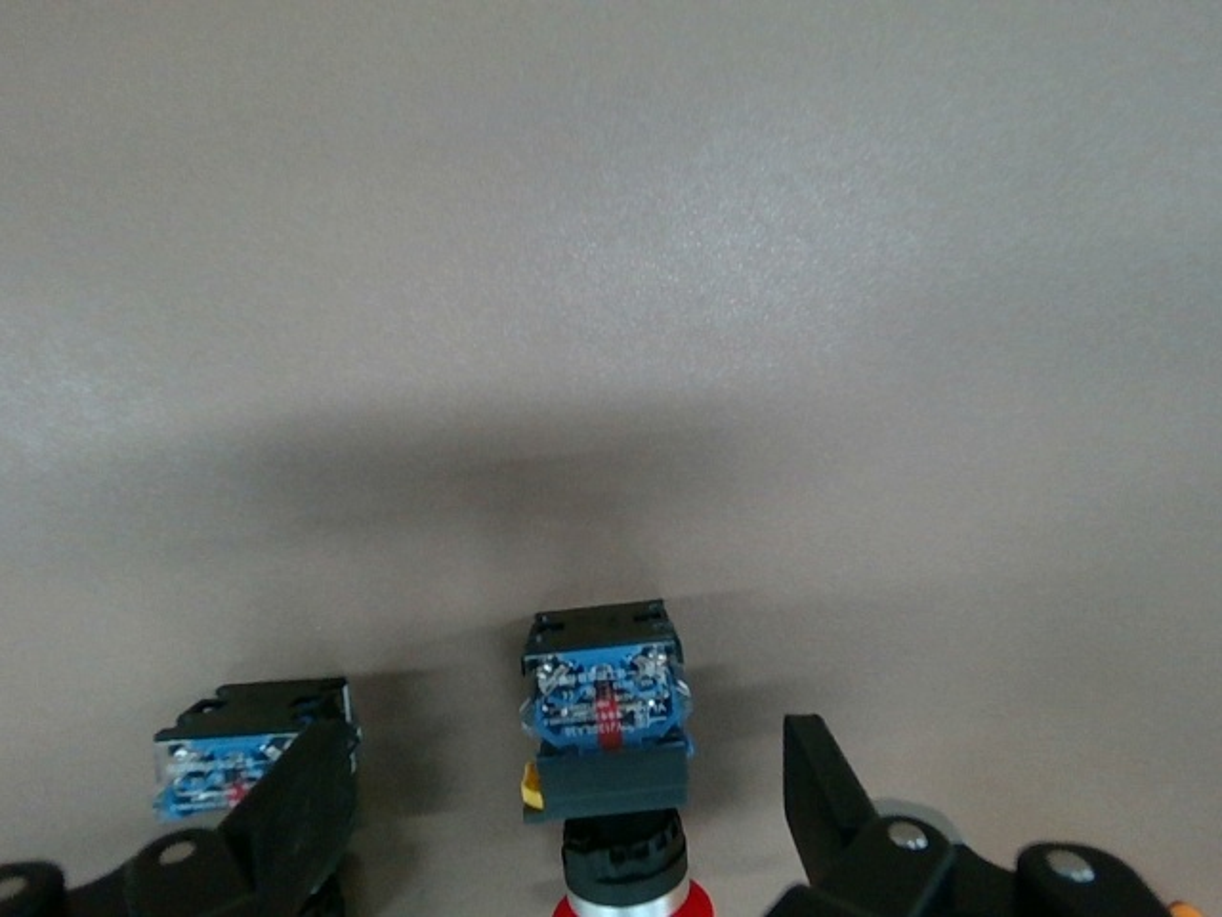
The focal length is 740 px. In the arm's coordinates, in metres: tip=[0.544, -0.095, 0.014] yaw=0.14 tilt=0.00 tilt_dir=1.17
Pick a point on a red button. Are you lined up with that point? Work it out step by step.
Red button: pixel (608, 717)
Going straight down, the gripper lands at: (566, 730)
Gap right in the picture: about 0.010 m
Gap up in the picture: about 0.005 m
Picture right, in the arm's axes = (cos(yaw), sin(yaw)) = (cos(0.14), sin(0.14)) = (0.990, 0.140)
Picture up, in the arm's axes = (-sin(yaw), cos(yaw)) = (-0.140, 0.990)
Move = gap right * picture right + gap up * picture up = 0.010 * (0.990, 0.140) + 0.005 * (-0.140, 0.990) = (0.009, 0.006) m
New position = tip + move = (0.544, -0.095) + (0.009, 0.006) = (0.553, -0.089) m
Distance to move = sqrt(0.009^2 + 0.006^2) = 0.011 m
Lined up (within 0.02 m)? 0.011 < 0.02, so yes
